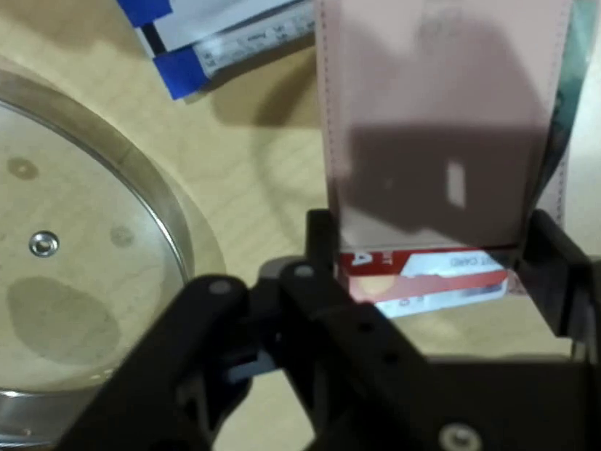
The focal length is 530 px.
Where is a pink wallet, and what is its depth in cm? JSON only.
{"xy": [429, 95], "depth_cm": 13.9}
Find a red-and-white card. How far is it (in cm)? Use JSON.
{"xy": [427, 280], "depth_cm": 16.3}
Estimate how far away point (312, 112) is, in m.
0.24
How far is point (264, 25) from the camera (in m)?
0.21
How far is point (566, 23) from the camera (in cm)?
13.3
